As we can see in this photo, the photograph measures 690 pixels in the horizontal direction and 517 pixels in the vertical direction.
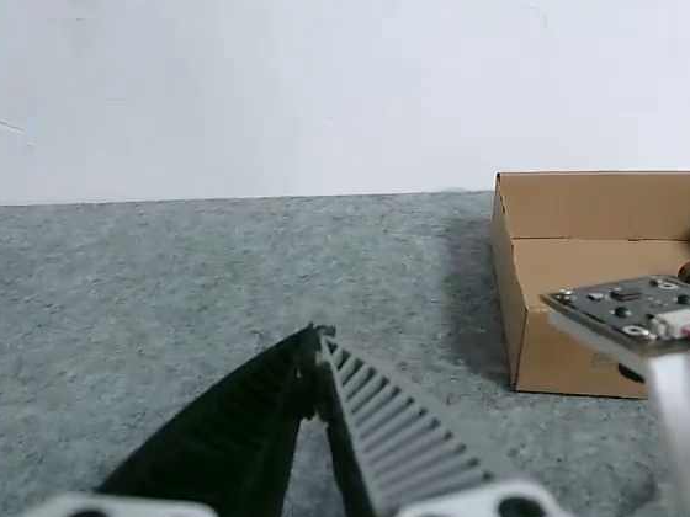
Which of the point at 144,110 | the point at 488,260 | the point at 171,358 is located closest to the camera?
the point at 171,358

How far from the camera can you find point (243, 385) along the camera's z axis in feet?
0.353

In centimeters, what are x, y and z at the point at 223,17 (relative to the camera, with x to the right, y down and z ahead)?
(-9.1, -18.0, 41.6)

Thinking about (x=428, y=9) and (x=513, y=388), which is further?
(x=428, y=9)

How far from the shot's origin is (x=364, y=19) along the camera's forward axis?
40.8cm

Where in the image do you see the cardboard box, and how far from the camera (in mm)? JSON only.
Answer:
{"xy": [546, 360], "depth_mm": 261}

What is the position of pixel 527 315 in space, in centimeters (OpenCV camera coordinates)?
(8.2, 2.6, 24.9)

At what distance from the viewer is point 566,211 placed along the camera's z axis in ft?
1.229

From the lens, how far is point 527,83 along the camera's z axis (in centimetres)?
42.1

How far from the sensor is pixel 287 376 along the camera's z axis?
0.111 metres

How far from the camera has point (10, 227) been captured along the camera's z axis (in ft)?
1.532

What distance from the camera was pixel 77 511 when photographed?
0.074 meters

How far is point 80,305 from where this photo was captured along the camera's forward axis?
1.201 ft

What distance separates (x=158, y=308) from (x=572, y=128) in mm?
335

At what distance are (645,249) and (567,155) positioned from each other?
0.360 feet

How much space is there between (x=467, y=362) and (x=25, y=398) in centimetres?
23.7

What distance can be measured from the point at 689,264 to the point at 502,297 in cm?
11.2

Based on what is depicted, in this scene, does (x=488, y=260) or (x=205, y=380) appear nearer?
(x=205, y=380)
